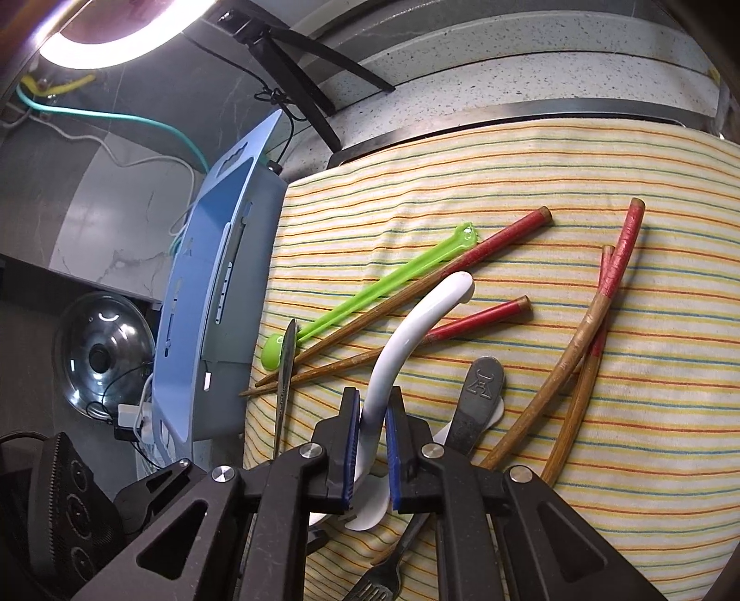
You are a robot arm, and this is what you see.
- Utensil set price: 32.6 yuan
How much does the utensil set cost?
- The utensil set costs 32.6 yuan.
- What's farther from the viewpoint: the surface at 253,486 or the basket located at 208,301?
- the basket located at 208,301
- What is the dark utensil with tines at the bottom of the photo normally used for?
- Picking up and eating food
- Tell me the distance from the camera to the surface at 533,277. [metres]
- 0.108 m
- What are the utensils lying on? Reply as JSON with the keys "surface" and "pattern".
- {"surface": "cloth", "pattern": "striped"}
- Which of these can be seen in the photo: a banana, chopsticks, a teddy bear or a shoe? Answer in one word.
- Chopsticks
- Please give distance of the surface at 273,206 from the basket located at 208,301. [metres]
- 0.103 m
